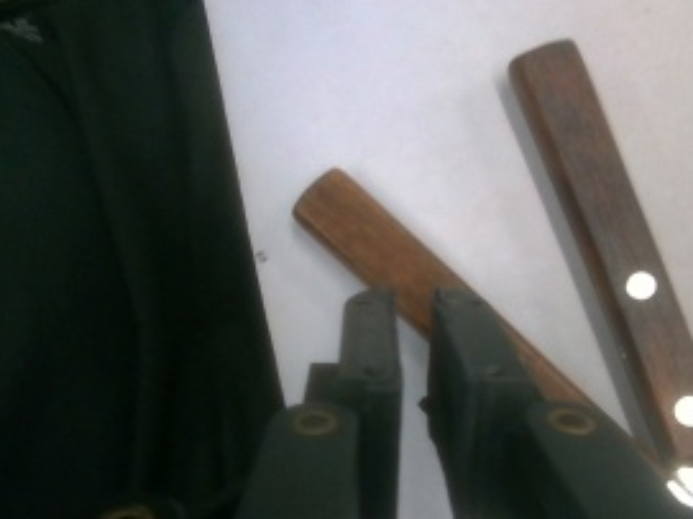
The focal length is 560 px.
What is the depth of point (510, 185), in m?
0.134
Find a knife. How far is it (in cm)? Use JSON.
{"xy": [548, 75], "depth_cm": 12.8}
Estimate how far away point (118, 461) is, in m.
0.177
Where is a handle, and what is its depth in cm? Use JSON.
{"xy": [341, 216], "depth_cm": 12.7}
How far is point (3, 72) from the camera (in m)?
0.215
